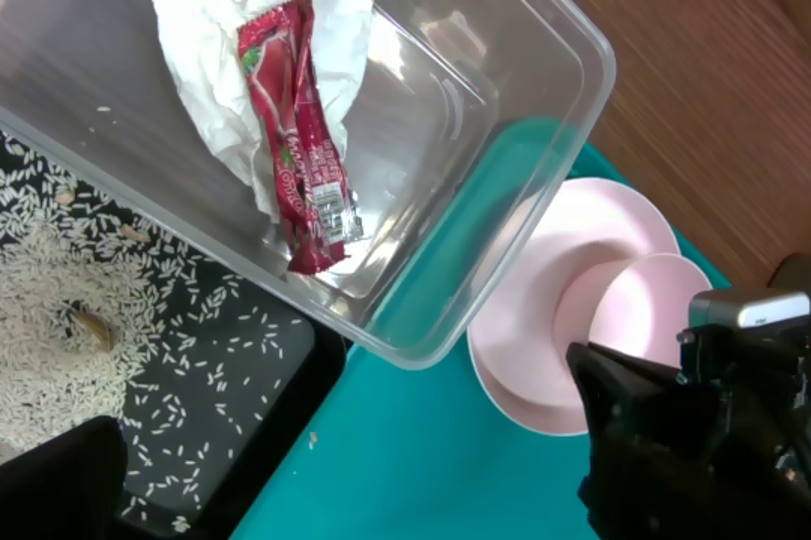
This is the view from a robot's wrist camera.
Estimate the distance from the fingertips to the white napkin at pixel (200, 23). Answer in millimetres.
Roughly 225 mm.
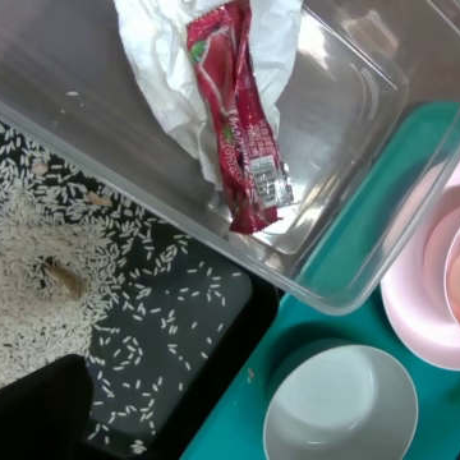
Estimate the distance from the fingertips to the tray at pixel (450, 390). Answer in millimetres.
Roughly 339 mm.
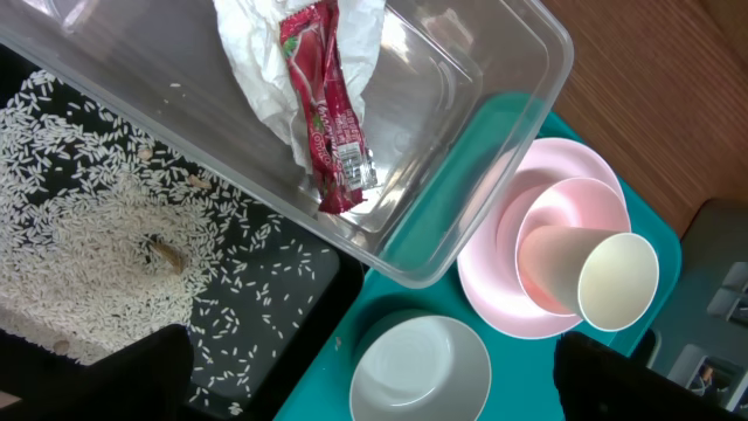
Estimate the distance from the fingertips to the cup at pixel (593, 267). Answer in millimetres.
Roughly 240 mm.
